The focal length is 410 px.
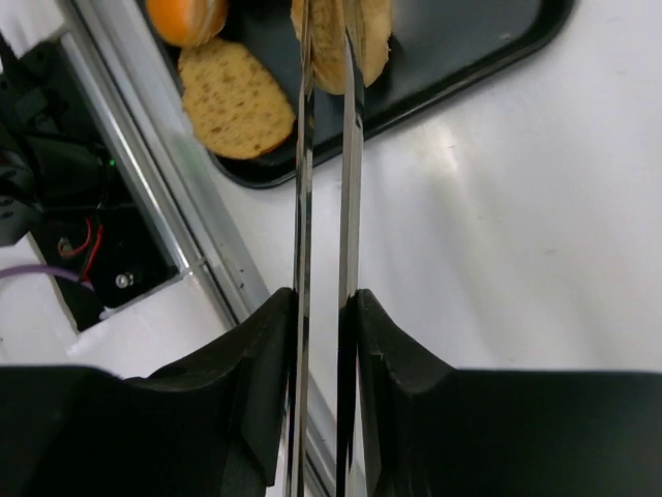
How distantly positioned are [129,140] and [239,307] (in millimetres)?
149

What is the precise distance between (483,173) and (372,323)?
0.604ft

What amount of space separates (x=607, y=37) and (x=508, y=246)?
0.13 m

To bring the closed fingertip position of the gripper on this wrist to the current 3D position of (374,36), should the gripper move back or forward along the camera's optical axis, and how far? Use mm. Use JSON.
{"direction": "forward", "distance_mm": 60}

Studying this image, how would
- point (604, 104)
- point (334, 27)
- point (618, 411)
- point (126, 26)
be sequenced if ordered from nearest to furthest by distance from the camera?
point (618, 411) → point (334, 27) → point (604, 104) → point (126, 26)

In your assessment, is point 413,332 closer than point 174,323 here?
Yes

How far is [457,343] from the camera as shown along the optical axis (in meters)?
0.28

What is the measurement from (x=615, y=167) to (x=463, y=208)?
0.09m

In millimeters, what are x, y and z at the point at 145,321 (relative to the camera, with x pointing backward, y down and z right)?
(-317, 60, -153)

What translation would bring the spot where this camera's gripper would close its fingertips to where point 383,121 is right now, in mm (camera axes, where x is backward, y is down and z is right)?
(-100, -95, 32)

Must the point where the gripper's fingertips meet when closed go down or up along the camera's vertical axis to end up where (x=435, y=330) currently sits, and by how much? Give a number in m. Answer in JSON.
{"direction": "down", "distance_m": 0.039}

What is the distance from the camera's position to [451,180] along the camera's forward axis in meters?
0.26

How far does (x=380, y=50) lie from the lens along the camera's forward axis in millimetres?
211

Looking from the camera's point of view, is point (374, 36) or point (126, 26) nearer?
point (374, 36)

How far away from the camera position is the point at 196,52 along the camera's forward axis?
262 millimetres

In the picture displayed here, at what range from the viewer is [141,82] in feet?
0.99

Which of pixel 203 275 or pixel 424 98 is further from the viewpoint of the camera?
pixel 203 275

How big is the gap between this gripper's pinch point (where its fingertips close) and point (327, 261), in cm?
13.6

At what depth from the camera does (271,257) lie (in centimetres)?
29.3

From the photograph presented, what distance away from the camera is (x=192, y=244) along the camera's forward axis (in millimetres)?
317

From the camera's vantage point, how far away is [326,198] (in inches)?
10.98

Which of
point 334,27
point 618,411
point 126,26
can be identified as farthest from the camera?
point 126,26

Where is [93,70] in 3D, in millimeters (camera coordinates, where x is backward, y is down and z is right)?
(-297, -129, -182)

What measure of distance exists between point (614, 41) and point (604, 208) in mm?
96

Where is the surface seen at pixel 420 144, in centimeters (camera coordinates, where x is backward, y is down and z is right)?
(-26.2, -6.5, 5.2)

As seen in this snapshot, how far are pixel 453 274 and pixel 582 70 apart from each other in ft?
0.47

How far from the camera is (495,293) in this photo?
26.5 cm
